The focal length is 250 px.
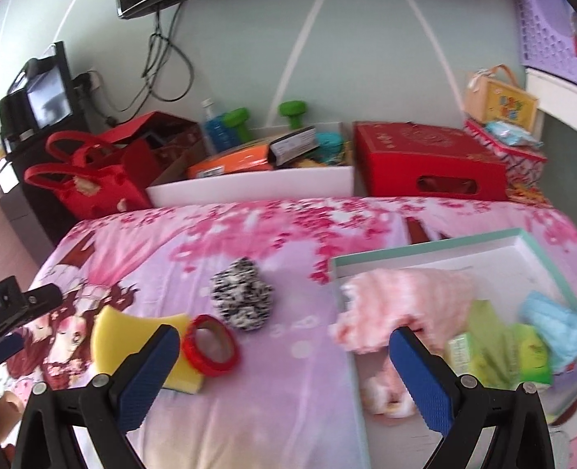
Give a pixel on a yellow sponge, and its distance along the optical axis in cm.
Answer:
(133,333), 16.9 cm

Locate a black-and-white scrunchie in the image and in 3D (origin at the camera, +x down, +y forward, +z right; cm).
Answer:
(243, 293), at (5.3, 22.2, -4.1)

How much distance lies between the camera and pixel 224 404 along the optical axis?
17.3cm

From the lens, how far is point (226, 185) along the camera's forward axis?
1.447 feet

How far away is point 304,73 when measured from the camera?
56.5 cm

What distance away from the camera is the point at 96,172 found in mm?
384

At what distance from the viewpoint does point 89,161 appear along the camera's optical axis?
416mm

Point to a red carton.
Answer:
[425, 160]

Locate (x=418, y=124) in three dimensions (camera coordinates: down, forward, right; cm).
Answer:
(-31.6, 59.7, 36.4)

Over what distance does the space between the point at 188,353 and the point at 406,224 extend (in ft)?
1.002

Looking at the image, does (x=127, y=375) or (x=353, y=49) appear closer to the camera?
(x=127, y=375)

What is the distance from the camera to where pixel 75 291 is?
0.292 metres

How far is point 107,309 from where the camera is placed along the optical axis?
172 mm

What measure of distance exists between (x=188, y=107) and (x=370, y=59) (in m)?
0.524

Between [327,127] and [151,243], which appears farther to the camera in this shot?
[327,127]

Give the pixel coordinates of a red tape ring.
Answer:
(209, 345)

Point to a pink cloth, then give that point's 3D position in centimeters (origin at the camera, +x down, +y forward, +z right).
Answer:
(405,299), at (4.3, 15.5, 8.0)

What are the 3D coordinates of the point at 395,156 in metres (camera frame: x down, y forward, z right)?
(-0.145, 0.423, 0.196)

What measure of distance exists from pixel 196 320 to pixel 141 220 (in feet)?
1.080

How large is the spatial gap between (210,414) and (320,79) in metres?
0.704

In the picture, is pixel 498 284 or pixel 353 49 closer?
pixel 498 284

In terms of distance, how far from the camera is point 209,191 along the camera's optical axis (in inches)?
17.74

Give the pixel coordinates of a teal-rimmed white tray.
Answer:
(442,246)
